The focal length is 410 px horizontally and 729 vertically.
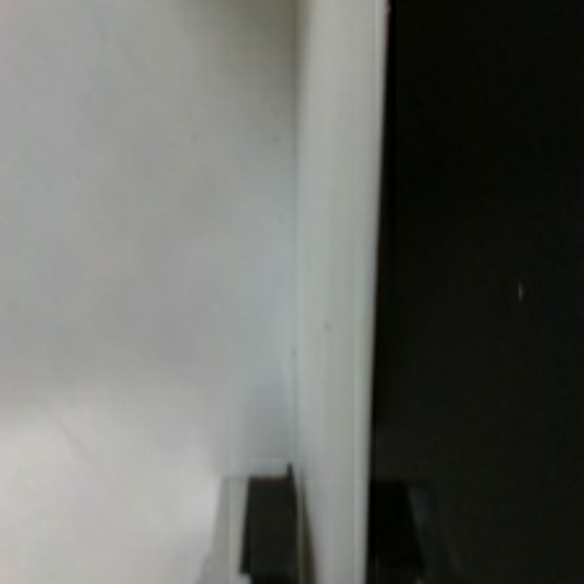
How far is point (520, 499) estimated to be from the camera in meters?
0.087

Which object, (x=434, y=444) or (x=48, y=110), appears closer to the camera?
(x=48, y=110)

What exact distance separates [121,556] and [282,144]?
1.86 inches

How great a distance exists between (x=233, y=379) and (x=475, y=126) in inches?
1.87

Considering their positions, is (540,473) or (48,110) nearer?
(48,110)

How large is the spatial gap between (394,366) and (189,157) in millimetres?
42

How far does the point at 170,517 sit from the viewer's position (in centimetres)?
7.0

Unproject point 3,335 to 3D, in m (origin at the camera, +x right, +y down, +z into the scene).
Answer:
(-0.043, 0.004, 0.061)

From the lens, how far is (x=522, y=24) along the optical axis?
0.068 m

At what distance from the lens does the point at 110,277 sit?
0.062 meters

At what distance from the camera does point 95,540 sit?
6.8 cm

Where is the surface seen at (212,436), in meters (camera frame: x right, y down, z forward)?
(-0.014, 0.014, 0.069)

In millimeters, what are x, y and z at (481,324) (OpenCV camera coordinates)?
(35, 4, 78)

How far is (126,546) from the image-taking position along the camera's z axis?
0.069 metres

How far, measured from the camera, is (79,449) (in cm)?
6.6

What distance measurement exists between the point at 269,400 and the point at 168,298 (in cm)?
1.9

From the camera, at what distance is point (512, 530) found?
0.289ft

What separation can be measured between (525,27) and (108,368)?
74mm

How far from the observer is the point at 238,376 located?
68mm

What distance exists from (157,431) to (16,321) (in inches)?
0.88
